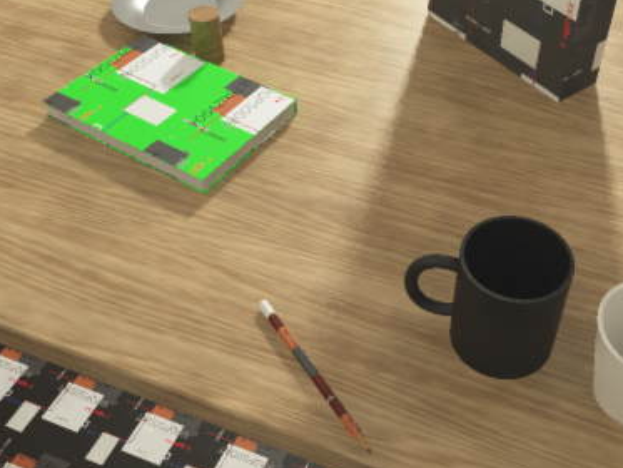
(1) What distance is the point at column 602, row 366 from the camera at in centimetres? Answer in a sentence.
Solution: That's 51.1 centimeters.
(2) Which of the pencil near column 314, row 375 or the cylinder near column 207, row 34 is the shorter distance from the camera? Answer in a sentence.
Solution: The pencil is the nearer one.
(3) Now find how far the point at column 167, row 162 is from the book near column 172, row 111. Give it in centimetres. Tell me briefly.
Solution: Roughly 7.3 centimeters.
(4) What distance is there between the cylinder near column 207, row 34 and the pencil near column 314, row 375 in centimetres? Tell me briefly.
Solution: Approximately 39.8 centimeters.
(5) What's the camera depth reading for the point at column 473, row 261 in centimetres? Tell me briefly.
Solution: About 57.1 centimeters from the camera.
